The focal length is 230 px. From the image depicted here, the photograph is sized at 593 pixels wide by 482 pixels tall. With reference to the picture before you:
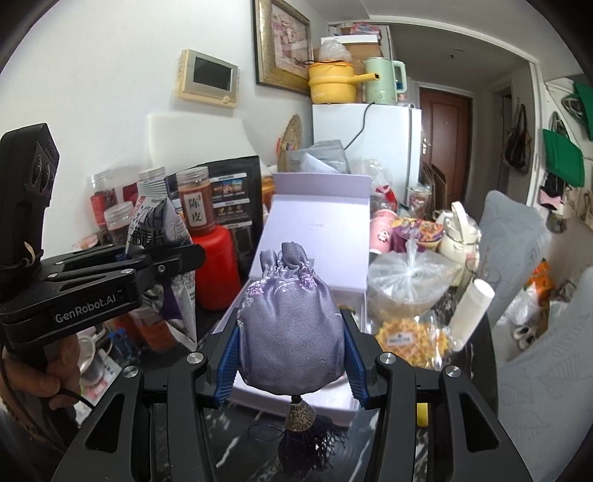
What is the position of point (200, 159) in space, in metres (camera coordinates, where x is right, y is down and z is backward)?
(-0.243, -0.251, -0.539)

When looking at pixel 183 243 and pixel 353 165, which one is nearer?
pixel 183 243

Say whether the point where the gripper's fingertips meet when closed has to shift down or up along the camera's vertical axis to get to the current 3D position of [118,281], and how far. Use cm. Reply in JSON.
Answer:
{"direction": "up", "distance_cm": 2.4}

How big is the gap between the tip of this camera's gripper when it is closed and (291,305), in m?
0.037

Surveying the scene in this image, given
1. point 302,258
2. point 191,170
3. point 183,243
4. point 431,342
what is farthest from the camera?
point 191,170

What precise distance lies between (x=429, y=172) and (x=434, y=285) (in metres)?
1.151

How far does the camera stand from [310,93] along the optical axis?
3.151ft

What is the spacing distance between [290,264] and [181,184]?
317mm

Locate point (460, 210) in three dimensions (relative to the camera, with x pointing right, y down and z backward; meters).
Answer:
(0.350, -0.088, -0.375)

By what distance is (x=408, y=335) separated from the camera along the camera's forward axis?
29.7cm

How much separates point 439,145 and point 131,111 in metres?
3.875

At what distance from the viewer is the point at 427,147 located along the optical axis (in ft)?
9.498

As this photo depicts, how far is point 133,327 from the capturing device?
0.323 metres

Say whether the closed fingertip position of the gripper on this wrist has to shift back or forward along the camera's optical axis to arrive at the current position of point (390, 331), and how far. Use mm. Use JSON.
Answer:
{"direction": "forward", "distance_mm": 188}

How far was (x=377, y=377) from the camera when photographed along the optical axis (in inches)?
2.74

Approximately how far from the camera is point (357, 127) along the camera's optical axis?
86.8 centimetres

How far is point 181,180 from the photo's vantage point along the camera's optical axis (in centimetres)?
33.8

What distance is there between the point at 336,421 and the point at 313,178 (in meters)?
0.458

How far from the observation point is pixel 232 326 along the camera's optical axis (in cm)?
9.6

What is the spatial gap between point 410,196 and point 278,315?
0.796 m

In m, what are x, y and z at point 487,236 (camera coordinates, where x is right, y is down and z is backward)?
(0.686, -0.058, -0.580)

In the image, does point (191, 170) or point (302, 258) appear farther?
point (191, 170)

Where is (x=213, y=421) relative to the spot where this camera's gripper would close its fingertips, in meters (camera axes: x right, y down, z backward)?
(-0.108, 0.195, -0.110)

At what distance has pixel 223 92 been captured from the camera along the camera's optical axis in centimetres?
53.1

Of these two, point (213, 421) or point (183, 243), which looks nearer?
point (183, 243)

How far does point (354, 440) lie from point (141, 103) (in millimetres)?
732

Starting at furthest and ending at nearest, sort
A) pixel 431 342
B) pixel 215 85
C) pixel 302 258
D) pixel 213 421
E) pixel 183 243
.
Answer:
pixel 215 85, pixel 431 342, pixel 213 421, pixel 183 243, pixel 302 258
